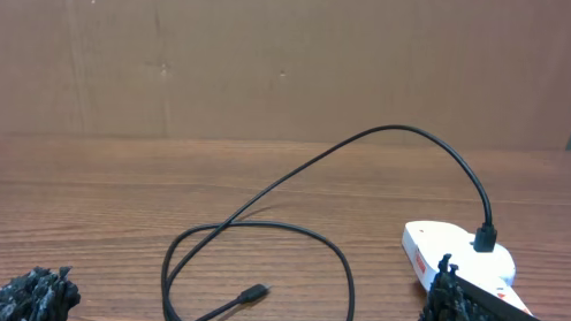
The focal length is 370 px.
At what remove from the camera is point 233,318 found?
1.012 feet

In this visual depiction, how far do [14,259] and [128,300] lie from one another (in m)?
0.14

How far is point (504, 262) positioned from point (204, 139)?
1.498 feet

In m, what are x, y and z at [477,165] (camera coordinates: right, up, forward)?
(0.285, -0.007, 0.589)

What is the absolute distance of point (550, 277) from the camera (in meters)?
0.38

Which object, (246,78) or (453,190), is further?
(246,78)

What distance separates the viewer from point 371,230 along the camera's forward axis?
0.43 m

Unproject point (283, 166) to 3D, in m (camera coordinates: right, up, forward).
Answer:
(-0.004, -0.008, 0.556)

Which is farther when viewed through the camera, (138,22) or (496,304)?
(138,22)

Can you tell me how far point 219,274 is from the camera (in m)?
0.35

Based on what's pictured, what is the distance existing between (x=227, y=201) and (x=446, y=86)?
38.8cm

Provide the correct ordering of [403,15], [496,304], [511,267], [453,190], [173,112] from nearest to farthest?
1. [496,304]
2. [511,267]
3. [453,190]
4. [403,15]
5. [173,112]

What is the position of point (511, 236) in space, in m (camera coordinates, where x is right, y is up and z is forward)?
(0.245, -0.083, 0.433)

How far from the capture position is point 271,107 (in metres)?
0.61

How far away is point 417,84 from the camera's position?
0.60 metres

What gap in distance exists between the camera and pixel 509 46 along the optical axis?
1.900ft

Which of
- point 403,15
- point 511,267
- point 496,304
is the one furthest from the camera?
point 403,15

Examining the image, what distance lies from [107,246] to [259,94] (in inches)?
13.13

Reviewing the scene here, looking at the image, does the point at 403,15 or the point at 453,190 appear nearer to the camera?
the point at 453,190

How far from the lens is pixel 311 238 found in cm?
40.7

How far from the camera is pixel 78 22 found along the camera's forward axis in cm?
54.5

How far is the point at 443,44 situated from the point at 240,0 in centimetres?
30.9

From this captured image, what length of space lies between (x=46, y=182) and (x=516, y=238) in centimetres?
57.8
